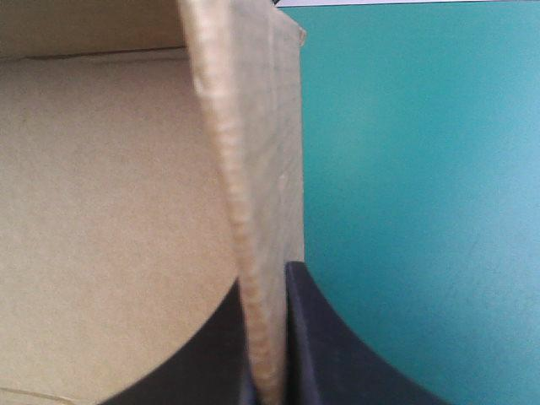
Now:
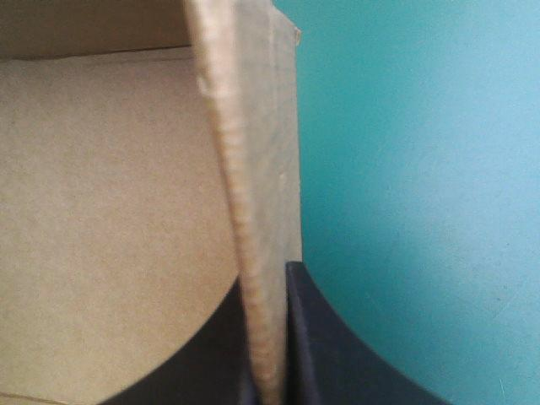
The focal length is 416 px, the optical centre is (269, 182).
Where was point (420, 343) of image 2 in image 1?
[499, 321]
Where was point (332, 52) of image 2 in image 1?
[428, 87]
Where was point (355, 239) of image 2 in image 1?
[444, 235]
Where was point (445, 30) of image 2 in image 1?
[527, 72]
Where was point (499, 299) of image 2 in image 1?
out of view
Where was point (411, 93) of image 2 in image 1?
[496, 120]
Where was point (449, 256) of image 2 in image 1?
[527, 251]
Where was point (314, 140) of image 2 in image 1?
[409, 156]
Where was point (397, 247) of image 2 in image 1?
[481, 243]
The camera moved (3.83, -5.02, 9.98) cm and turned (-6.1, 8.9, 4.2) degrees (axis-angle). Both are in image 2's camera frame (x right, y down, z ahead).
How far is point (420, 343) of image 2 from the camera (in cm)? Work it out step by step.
In image 1: (499, 321)
Lens distortion: small
With the camera's turn undone = (499, 321) rotated by (6.1, -8.9, -4.2) degrees = (423, 252)
Disparity in y = 252 - 343 = -91 px
Pixels from centre = 252 - 182 = 70 px
Depth = (focal length * move down - pixels from centre * move ahead) / disparity = (416 * (-5.02) - 70 * 9.98) / (-91) = (-2088.32 - 698.6) / (-91) = -2786.92 / (-91) = 30.6 cm
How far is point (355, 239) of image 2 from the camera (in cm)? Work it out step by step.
In image 1: (444, 235)
Lens distortion: small
With the camera's turn undone = (444, 235) rotated by (6.1, -8.9, -4.2) degrees = (373, 179)
Disparity in y = 179 - 239 = -60 px
Pixels from centre = 179 - 182 = -3 px
Depth = (focal length * move down - pixels from centre * move ahead) / disparity = (416 * (-5.02) - (-3) * 9.98) / (-60) = (-2088.32 - (-29.94)) / (-60) = -2058.38 / (-60) = 34.3 cm
